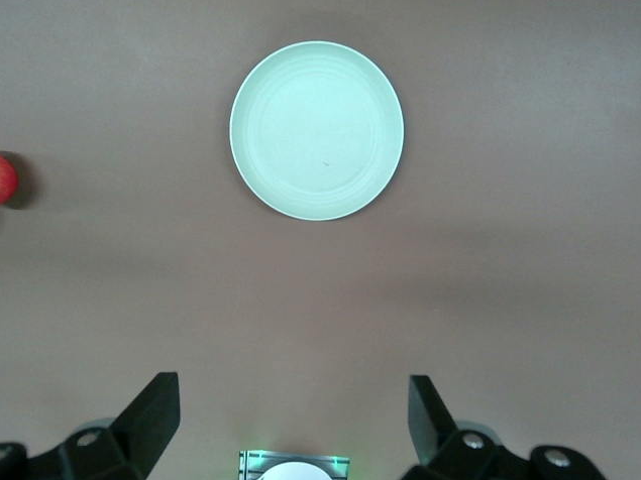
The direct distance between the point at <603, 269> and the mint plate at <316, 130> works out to 47.3 cm.
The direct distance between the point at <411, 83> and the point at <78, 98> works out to 44.4 cm.
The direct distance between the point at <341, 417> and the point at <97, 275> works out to 45.1 cm.
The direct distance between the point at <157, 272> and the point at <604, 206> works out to 66.0 cm.
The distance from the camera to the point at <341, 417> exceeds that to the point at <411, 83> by 14.1 cm.
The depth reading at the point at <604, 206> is 55.2 cm.
